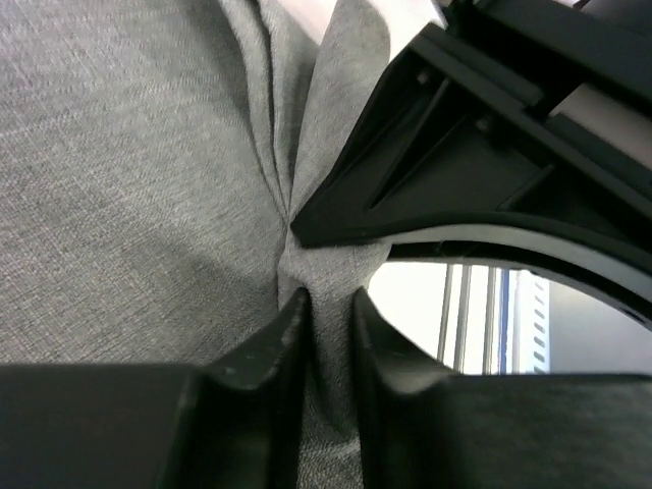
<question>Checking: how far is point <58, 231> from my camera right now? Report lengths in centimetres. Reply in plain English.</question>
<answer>From the viewpoint of this photo, point <58, 231> is 11.3 cm away.</answer>
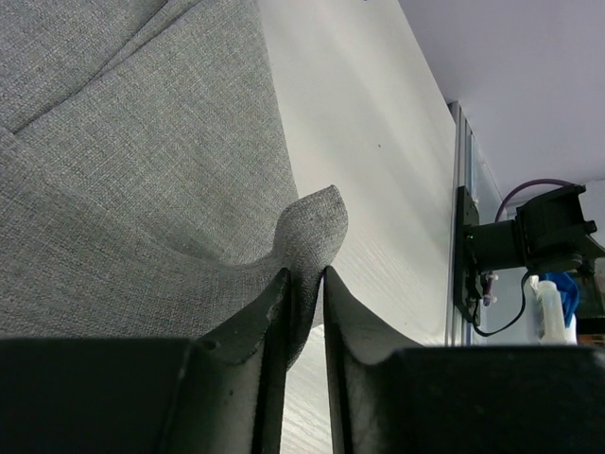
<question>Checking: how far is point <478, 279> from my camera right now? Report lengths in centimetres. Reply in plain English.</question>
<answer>From the viewpoint of this photo, point <478, 279> is 48.8 cm away.</answer>
